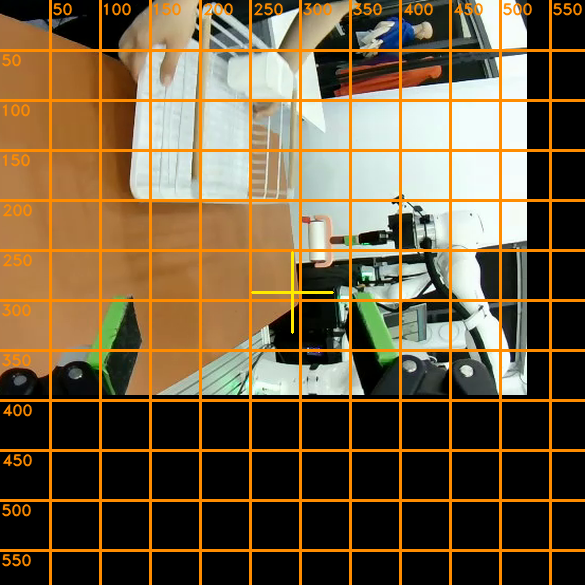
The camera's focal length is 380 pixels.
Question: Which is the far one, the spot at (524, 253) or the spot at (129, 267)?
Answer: That would be the spot at (524, 253).

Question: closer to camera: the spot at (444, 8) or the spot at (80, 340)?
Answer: The closer one is the spot at (80, 340).

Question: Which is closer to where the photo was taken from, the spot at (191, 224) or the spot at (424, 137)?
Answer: The spot at (191, 224), it seems.

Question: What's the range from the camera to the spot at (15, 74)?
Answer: 41.0 centimeters from the camera.

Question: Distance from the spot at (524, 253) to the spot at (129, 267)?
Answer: Just about 386.5 centimeters.

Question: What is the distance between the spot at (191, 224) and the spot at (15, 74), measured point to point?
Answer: It comes to 44.4 centimeters.

